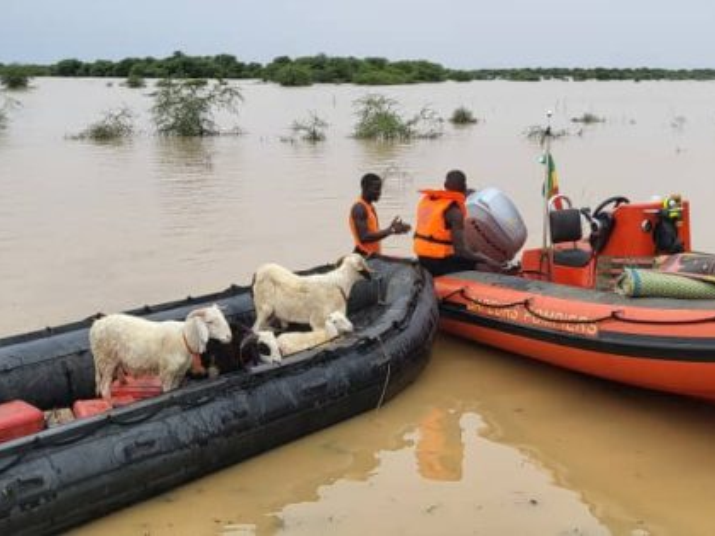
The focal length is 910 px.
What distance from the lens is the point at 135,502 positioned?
4164mm

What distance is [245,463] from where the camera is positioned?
4634 millimetres

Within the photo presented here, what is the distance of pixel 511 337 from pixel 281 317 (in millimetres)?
1537

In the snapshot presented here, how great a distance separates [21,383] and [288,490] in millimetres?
1554

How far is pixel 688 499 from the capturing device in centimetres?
421

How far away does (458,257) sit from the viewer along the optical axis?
267 inches

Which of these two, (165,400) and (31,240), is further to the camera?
(31,240)

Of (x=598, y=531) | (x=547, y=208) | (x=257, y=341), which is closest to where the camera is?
(x=598, y=531)

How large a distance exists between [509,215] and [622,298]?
1.75 m

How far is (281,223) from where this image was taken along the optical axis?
40.0ft

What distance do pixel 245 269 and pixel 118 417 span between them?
5646 mm

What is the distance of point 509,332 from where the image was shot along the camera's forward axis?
5.92 m

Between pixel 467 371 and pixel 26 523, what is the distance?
3.20 meters

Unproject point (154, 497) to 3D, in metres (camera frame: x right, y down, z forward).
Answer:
(-0.94, 1.06, 4.25)

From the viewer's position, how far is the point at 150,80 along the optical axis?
184 feet

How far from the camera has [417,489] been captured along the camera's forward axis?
14.6 feet

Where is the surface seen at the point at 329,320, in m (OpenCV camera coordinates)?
(-0.16, 0.31, 5.36)

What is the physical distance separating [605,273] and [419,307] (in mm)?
1396

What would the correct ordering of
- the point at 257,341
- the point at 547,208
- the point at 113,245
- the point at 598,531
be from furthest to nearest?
the point at 113,245, the point at 547,208, the point at 257,341, the point at 598,531

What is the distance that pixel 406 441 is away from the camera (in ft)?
16.4

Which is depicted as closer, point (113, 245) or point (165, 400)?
point (165, 400)

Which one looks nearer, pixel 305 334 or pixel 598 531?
pixel 598 531

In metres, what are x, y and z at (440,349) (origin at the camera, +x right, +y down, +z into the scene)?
(0.61, 0.60, 6.61)
